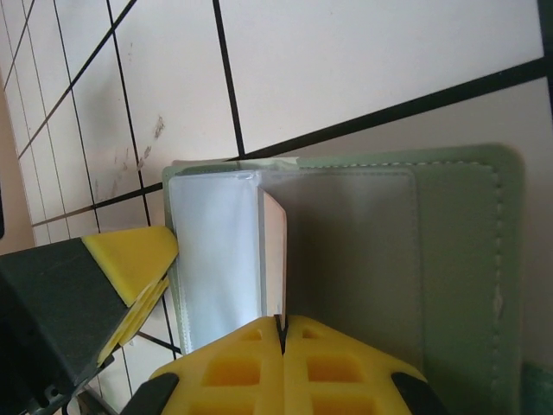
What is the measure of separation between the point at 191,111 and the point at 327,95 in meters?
0.078

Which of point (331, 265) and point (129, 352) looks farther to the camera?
point (129, 352)

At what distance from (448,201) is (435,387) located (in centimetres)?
5.1

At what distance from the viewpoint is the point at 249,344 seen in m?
0.074

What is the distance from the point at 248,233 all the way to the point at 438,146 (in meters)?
0.076

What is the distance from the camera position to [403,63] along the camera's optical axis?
0.087 meters

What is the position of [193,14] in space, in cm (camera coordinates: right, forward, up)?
(-3.6, 14.6, 8.5)

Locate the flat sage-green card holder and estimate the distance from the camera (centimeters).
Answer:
(467, 260), 8.1 centimeters

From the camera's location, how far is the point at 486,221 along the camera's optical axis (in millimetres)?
77

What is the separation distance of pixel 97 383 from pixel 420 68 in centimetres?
42.9

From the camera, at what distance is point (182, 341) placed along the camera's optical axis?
19.6cm

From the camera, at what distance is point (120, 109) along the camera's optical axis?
0.216m

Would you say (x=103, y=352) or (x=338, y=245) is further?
(x=103, y=352)

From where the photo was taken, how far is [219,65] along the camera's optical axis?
0.139m

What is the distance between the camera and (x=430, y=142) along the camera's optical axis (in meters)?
0.085

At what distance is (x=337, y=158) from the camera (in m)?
0.105

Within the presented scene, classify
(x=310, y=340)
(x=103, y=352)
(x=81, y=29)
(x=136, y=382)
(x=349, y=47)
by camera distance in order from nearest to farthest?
(x=310, y=340) < (x=349, y=47) < (x=103, y=352) < (x=81, y=29) < (x=136, y=382)

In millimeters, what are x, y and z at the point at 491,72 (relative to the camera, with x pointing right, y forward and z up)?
(47, 74, 30)
